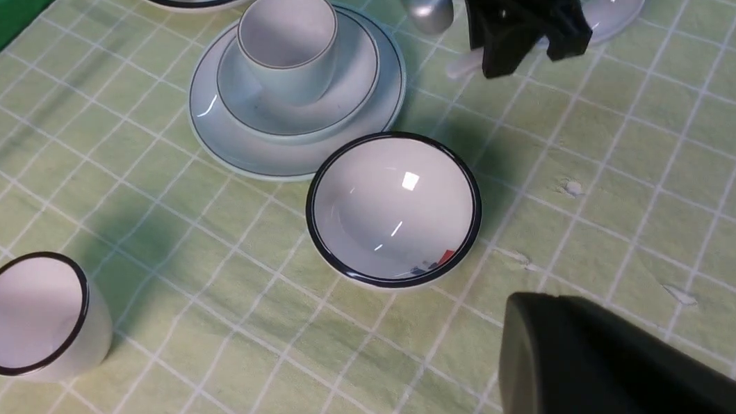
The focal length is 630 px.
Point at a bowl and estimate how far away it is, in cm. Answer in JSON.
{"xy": [393, 206], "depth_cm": 44.1}
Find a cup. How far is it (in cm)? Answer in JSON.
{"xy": [40, 326], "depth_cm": 41.8}
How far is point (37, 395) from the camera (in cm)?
43.3
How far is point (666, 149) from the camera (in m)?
0.457
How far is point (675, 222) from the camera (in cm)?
43.0
